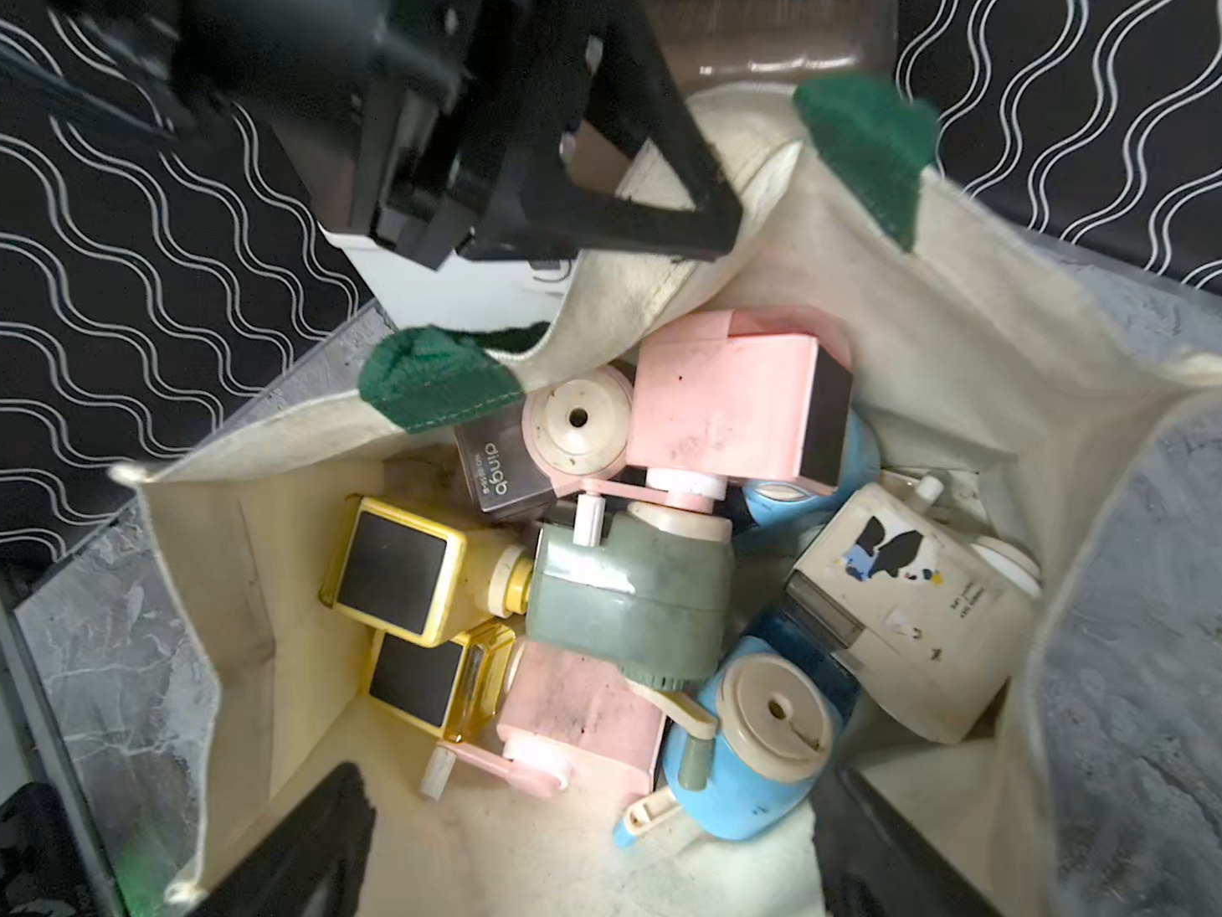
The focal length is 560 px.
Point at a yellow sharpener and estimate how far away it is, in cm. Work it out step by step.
Location: (443, 685)
Edge pixels: (370, 654), (503, 689)
Span in pixels = sqrt((503 - 370)**2 + (689 - 654)**2) = 138 px
True span ~ 6.7 cm
Depth = focal length * true span / span in pixels = 560 * 6.7 / 138 = 27.2 cm
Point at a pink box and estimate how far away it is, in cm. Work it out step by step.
Location: (744, 378)
Edge pixels: (637, 374), (848, 405)
Span in pixels = sqrt((848 - 637)**2 + (405 - 374)**2) = 213 px
True span ~ 8.7 cm
Depth = focal length * true span / span in pixels = 560 * 8.7 / 213 = 22.9 cm
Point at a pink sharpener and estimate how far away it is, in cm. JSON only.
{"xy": [577, 727], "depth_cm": 26.0}
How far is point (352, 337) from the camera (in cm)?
55.7
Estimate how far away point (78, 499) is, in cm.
47.6
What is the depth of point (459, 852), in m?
0.252
